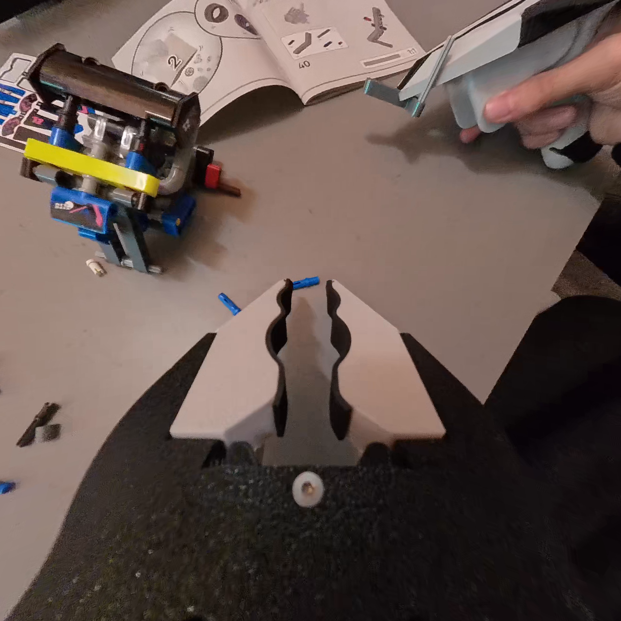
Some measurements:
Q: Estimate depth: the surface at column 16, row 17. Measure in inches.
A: Its depth is about 8.2 inches.
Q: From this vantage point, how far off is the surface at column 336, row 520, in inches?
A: That's 1.8 inches.
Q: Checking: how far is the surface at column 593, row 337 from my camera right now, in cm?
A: About 18.6 centimeters from the camera.
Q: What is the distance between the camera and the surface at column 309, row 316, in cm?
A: Its depth is about 17.5 centimeters.
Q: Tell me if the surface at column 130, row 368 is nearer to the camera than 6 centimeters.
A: no
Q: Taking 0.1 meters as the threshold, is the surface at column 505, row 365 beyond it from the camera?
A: yes
